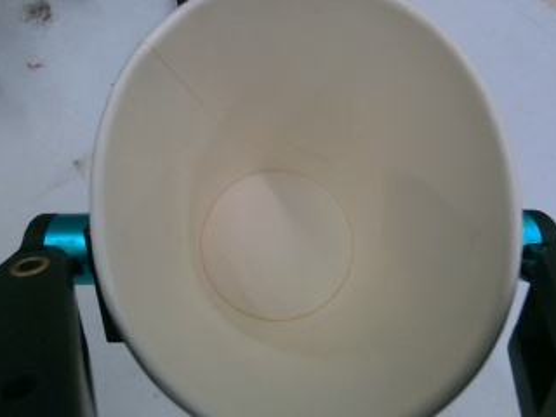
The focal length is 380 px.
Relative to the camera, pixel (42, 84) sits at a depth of 0.243 meters.
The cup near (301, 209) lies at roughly 0.116 meters from the camera.
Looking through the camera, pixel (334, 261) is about 0.112 meters away.
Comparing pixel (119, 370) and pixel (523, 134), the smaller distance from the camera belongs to pixel (119, 370).
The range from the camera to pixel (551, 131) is 0.251 meters.
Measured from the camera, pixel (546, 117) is 0.255 meters away.
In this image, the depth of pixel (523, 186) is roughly 0.234 meters.
